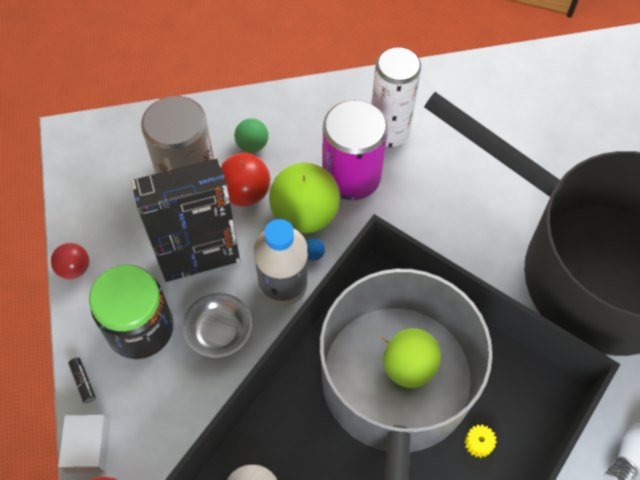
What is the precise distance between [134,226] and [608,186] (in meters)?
0.564

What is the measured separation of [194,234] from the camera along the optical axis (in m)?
0.860

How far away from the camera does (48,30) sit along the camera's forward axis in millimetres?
2081

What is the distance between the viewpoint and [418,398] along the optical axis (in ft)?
2.845

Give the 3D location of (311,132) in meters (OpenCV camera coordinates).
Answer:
(-0.011, -0.138, 1.036)

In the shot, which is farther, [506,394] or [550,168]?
[550,168]

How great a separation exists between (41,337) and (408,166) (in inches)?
39.91

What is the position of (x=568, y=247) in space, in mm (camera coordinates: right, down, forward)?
(295, 9, 957)

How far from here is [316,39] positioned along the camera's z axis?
207.5cm

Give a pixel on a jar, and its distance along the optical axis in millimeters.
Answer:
(131,311), 815 millimeters

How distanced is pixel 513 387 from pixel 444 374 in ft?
0.250

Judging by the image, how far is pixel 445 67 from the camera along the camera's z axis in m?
1.088

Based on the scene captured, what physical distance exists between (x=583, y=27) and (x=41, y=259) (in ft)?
4.811

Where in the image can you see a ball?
(251, 135)

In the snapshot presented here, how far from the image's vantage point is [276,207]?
3.025 ft

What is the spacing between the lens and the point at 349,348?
89.3 cm

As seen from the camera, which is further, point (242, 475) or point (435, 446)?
point (435, 446)

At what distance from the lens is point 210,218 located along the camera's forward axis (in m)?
0.842

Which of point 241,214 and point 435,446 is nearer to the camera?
point 435,446
